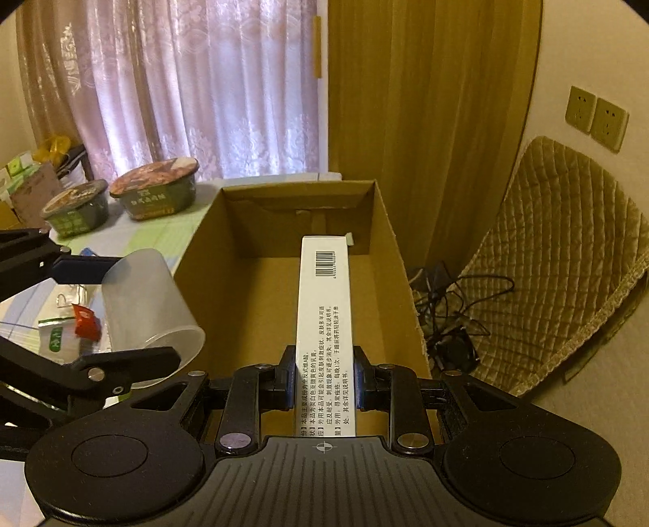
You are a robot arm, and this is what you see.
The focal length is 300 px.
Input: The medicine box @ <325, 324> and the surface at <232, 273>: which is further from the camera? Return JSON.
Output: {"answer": "surface at <232, 273>"}
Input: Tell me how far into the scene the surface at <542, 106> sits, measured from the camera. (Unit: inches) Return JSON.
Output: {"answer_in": 19.2}
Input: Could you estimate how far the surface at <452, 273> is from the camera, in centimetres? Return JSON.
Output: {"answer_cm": 94.0}
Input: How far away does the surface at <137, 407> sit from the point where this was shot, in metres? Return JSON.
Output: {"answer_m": 0.063}
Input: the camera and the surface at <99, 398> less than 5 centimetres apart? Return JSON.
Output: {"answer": false}
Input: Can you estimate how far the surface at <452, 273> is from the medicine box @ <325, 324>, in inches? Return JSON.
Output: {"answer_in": 35.9}
